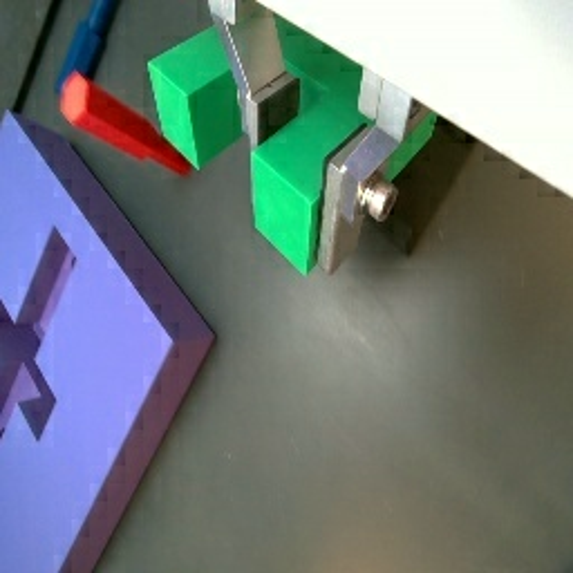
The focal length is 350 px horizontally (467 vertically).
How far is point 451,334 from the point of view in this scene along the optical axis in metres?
0.211

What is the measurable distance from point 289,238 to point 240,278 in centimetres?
13.0

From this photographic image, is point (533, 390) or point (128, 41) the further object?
point (128, 41)

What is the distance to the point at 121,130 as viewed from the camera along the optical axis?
21.8cm

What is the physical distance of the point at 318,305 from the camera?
243mm

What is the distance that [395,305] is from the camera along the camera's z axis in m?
0.224

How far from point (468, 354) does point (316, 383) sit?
0.315 ft

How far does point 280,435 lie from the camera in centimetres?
25.1

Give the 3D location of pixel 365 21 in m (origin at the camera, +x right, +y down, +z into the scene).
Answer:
(0.018, -0.043, 0.074)

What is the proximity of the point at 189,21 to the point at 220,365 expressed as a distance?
0.714ft

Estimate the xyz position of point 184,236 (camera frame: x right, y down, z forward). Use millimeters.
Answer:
(-78, -33, 289)

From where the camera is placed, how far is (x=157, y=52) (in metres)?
0.306

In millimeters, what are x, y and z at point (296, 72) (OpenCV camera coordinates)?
(8, -78, 168)

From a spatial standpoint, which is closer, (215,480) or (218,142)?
(218,142)

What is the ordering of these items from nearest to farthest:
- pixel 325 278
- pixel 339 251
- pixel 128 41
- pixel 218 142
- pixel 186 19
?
pixel 339 251 → pixel 218 142 → pixel 325 278 → pixel 186 19 → pixel 128 41

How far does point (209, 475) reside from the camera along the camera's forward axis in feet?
0.896

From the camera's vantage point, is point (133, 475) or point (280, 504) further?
point (133, 475)

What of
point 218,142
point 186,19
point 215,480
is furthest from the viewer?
point 186,19

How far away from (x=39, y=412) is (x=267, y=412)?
0.637 ft

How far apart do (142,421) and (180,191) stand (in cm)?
14.0

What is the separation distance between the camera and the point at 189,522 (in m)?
0.279

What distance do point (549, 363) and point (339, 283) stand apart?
0.123 meters

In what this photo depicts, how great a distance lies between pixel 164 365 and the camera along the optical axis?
23.0cm
